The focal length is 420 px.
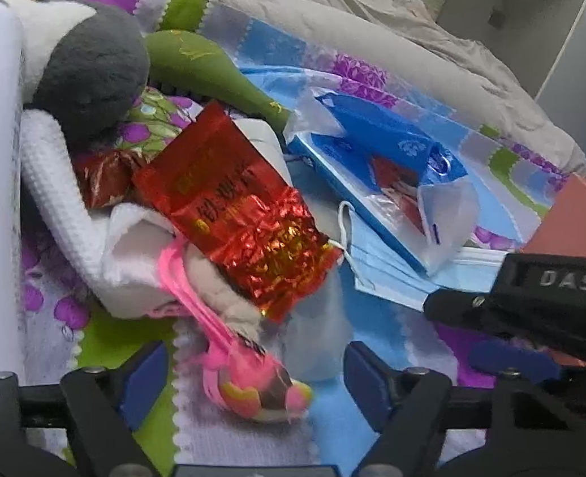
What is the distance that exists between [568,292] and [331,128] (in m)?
0.230

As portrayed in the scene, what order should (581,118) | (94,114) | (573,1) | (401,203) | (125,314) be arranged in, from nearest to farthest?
(125,314)
(94,114)
(401,203)
(573,1)
(581,118)

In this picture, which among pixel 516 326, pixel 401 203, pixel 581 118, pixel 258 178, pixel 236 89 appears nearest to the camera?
pixel 516 326

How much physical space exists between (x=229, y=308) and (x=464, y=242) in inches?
7.35

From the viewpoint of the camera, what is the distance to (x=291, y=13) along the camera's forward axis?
509 millimetres

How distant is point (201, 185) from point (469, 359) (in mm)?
193

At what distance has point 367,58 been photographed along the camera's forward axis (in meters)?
0.530

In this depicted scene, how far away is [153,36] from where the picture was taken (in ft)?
1.301

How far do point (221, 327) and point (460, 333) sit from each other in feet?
0.569

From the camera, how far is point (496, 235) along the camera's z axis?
0.402 metres

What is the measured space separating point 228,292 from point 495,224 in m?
0.338

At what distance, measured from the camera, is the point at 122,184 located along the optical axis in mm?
216

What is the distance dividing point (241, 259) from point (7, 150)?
0.118 metres

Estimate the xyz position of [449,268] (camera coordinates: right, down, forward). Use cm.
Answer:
(11.4, 2.1, 29.2)

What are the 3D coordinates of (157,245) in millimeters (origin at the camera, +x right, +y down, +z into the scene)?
(-65, 3, 196)

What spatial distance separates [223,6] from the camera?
0.462 meters

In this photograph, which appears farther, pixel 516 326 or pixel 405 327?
pixel 405 327

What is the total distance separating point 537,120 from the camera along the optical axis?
0.783m

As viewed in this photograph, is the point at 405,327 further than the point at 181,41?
No

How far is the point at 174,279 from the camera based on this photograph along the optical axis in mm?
188

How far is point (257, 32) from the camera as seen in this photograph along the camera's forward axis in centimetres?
48.3

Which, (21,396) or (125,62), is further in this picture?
(125,62)

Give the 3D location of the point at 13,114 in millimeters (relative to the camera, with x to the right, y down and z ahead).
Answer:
(-120, -56, 150)
